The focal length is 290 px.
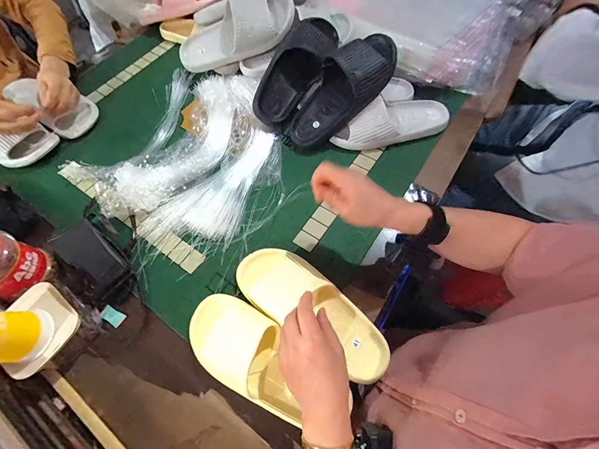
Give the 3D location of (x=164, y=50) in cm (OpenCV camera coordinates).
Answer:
(-37.2, -47.9, 78.7)

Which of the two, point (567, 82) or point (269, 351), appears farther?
point (567, 82)

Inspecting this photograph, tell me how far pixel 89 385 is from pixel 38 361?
0.08m

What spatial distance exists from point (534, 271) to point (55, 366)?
0.69 meters

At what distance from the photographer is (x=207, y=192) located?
22.13 inches

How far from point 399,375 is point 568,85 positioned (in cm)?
57.0

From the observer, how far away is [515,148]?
0.78 m

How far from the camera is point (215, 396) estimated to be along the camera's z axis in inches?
16.61

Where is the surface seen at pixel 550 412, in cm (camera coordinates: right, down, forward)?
(19.2, 14.3, 21.9)

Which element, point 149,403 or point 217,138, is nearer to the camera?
point 149,403

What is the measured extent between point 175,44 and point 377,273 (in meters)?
0.81

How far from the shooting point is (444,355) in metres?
0.34

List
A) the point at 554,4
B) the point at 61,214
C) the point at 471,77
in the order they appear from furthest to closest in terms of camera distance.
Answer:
the point at 554,4 > the point at 471,77 > the point at 61,214

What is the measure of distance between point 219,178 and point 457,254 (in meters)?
0.45

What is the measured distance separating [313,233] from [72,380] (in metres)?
0.45

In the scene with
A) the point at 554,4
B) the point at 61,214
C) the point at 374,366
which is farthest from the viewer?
the point at 554,4

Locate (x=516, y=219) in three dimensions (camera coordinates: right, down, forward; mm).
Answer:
(309, -7, 408)

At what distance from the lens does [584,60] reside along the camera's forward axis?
470 mm

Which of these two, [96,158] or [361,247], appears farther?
[96,158]

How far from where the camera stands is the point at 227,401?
418 mm

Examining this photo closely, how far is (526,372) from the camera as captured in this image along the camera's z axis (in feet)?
0.83

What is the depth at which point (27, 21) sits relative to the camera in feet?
2.36

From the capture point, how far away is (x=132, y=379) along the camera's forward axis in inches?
17.25
